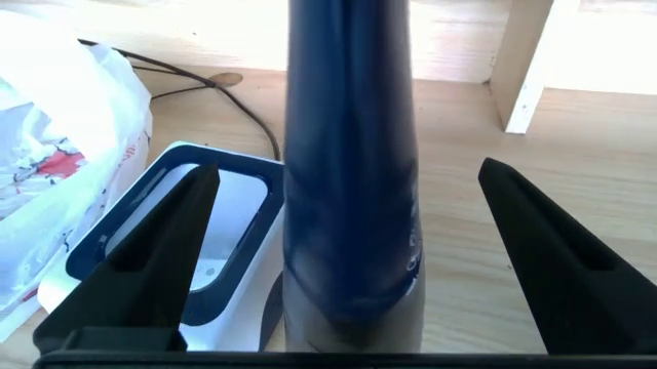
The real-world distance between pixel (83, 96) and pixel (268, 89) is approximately 7.6 in.
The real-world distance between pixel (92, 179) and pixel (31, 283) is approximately 2.9 in.
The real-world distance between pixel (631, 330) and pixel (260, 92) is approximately 15.9 in.
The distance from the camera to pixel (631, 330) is 2.5 in.
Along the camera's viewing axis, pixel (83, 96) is 11.5 in out.
